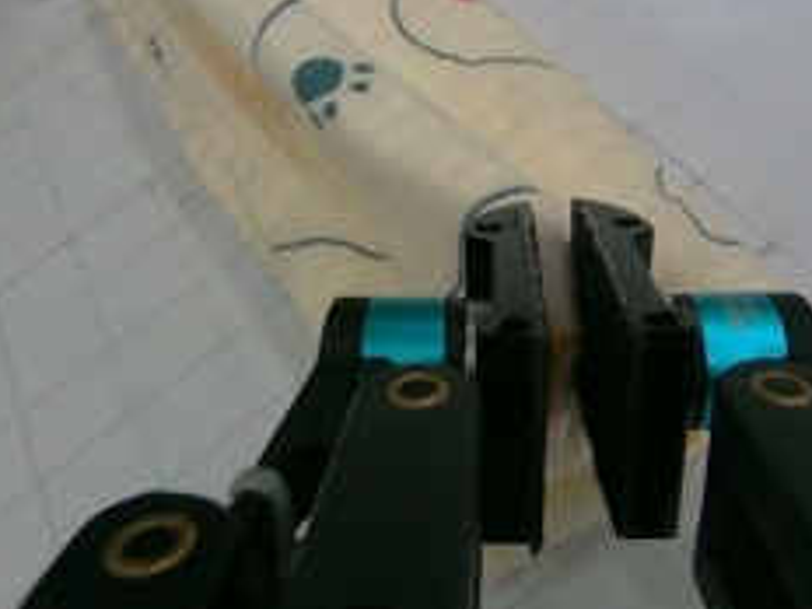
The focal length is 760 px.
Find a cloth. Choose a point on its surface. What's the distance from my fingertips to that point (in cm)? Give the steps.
Where the fingertips would meet: at (531, 285), depth ≈ 11.2 cm
Cloth: at (376, 113), depth ≈ 13.1 cm
Ahead = object depth − fingertip depth = 13.1 − 11.2 = 1.9 cm
Right of the fingertips ≈ -2.5 cm
Down from the fingertips ≈ -2.8 cm
Distance = √(ahead² + right² + down²) = √(1.9² + (-2.5)² + (-2.8)²) = 4.2 cm
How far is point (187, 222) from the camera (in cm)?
18.3
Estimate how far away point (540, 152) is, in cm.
14.0
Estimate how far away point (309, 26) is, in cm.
16.1
